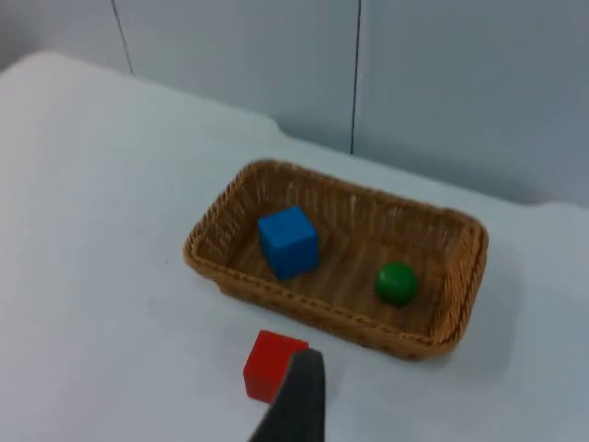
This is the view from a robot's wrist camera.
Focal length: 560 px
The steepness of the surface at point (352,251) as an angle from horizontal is 1 deg.
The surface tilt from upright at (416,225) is 20 deg.
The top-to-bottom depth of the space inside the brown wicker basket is 5.3 cm.
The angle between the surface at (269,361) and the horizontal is 1 deg.
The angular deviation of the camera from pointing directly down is 45 deg.
